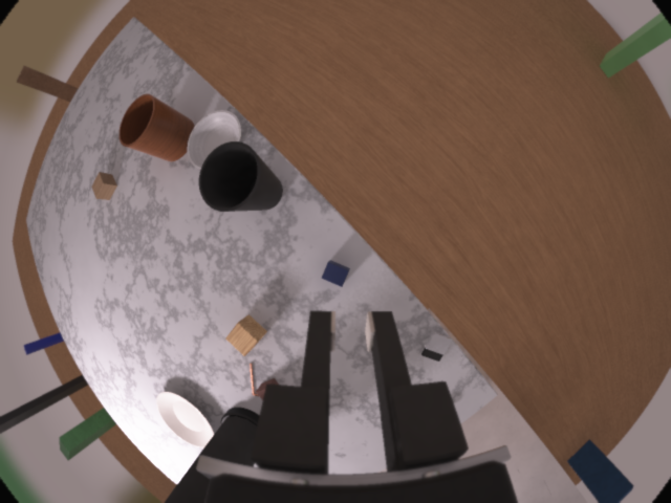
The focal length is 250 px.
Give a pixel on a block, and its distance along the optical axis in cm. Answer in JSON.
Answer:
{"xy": [336, 272], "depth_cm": 29.0}

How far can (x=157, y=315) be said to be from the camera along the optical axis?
352 mm

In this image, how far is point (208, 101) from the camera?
31.8cm

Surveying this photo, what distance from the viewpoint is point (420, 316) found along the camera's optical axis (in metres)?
0.31

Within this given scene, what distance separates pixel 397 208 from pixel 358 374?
0.97m

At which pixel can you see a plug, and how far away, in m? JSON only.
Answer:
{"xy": [436, 346], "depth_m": 0.299}

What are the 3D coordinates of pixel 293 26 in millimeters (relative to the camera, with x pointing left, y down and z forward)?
(276, -1460, 1155)

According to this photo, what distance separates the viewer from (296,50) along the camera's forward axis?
3.830 ft

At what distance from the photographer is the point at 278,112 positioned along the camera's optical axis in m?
1.20

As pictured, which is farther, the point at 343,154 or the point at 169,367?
the point at 343,154

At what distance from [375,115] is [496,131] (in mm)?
690

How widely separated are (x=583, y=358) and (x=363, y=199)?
6.559ft

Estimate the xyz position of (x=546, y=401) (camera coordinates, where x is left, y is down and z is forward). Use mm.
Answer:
(-1540, 1097, 1132)

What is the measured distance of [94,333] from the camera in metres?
0.39

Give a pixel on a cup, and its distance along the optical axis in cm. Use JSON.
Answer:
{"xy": [237, 180], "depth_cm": 28.2}

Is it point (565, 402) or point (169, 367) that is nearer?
point (169, 367)

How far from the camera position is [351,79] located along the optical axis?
1.15 m

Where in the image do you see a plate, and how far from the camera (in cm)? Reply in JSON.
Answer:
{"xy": [184, 419], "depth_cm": 36.2}

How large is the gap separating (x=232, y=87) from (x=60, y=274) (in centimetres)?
135.6

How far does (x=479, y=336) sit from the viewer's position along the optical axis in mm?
1169

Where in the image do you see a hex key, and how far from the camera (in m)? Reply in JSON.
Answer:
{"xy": [252, 379], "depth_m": 0.335}

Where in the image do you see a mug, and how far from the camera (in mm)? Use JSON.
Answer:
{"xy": [160, 129], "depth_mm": 251}
